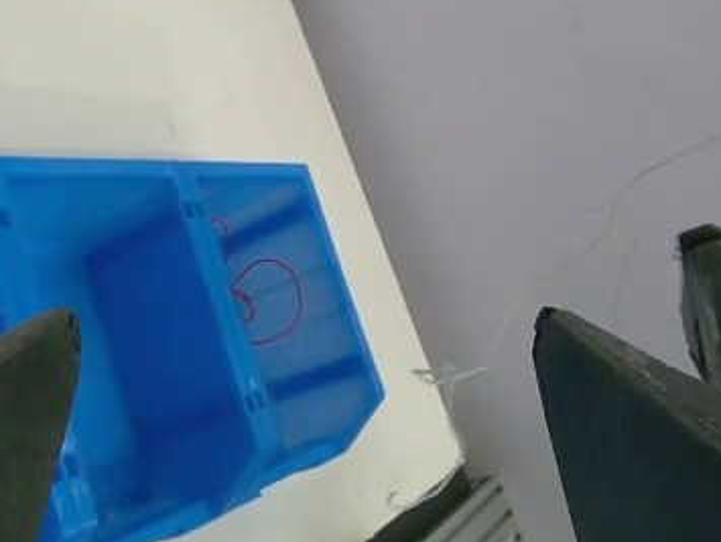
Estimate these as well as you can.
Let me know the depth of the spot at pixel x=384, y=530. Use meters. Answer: 0.78
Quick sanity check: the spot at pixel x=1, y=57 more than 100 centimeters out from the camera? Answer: no
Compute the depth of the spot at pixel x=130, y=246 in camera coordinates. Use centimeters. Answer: 56
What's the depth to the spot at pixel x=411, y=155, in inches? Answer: 39
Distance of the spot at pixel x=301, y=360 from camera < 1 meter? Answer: yes
